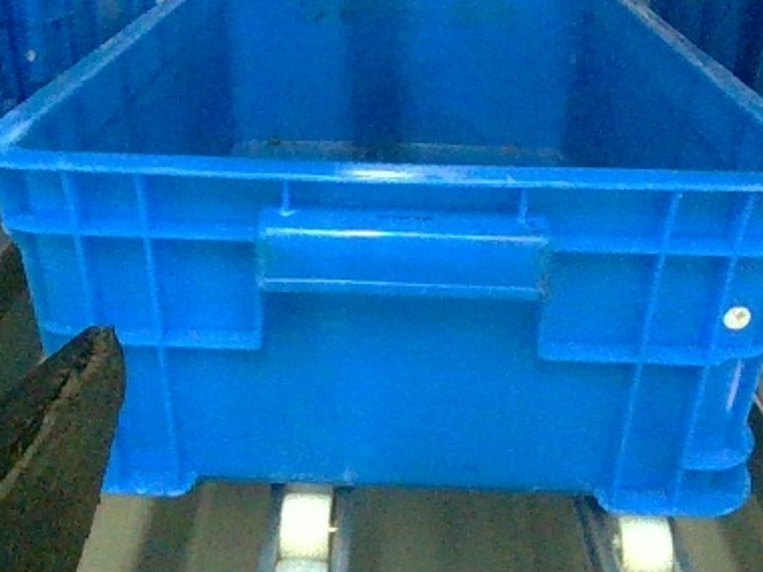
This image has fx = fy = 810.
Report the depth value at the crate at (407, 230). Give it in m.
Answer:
0.28 m
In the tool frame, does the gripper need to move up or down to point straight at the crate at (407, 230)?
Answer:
down
